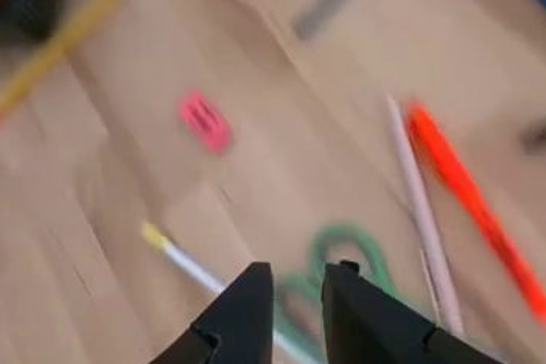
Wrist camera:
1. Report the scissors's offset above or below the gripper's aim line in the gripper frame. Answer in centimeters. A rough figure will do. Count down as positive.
10
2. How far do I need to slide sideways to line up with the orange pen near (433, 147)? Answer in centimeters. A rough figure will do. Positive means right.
9
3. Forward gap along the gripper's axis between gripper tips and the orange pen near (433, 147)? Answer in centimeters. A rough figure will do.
19
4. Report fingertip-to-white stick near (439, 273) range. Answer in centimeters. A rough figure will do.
19
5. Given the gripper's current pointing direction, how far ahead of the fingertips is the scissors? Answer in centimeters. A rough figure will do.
17
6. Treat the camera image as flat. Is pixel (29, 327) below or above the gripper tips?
below
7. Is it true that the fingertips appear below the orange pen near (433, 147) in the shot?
yes
